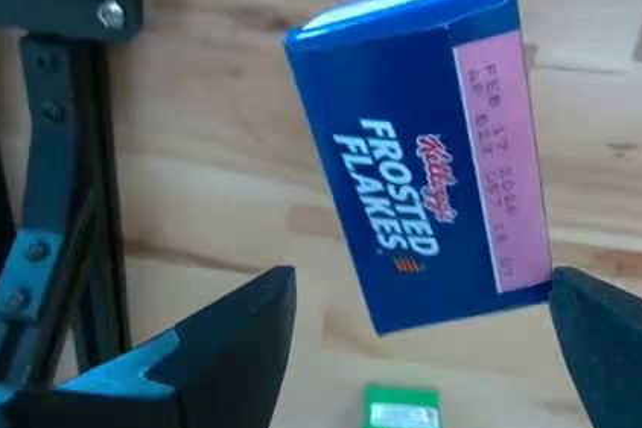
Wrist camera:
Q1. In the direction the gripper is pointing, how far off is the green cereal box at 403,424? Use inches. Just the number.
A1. 4.1

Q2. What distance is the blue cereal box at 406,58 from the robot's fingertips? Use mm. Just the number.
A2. 51

